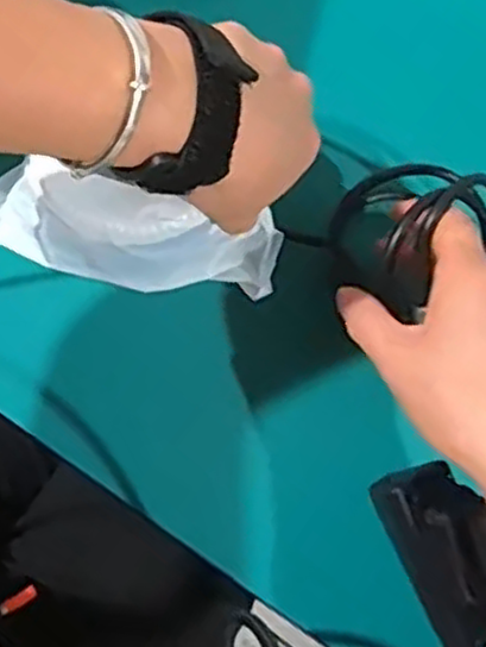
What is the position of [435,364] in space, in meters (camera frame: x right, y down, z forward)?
(0.079, 0.015, 0.364)

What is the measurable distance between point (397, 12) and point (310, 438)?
27.7cm

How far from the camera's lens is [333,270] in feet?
1.489

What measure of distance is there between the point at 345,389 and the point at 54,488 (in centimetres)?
26.5

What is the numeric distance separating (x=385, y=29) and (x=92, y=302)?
0.258 meters

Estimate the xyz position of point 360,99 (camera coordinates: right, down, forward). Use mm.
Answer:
(73, -139, 509)

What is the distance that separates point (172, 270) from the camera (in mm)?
432

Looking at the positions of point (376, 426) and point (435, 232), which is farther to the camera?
point (376, 426)

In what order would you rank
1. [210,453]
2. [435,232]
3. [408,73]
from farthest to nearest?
[408,73] > [210,453] > [435,232]

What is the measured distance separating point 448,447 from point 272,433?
114 mm

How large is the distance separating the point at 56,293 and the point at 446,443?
0.211 m

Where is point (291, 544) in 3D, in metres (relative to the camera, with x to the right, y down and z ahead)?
(0.022, 0.106, 0.435)

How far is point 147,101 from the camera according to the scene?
27.4cm

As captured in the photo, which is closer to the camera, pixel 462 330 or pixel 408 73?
pixel 462 330

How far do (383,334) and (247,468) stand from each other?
0.345 feet

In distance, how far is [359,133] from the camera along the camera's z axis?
49.5 centimetres

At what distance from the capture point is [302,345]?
455 millimetres

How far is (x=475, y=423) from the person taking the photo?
0.345 metres

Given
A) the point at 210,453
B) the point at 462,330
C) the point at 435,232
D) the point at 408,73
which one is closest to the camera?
the point at 462,330

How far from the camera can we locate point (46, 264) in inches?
17.13

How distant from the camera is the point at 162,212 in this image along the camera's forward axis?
0.370 metres

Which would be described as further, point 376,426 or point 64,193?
point 376,426

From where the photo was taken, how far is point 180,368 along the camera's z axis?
44.4 centimetres
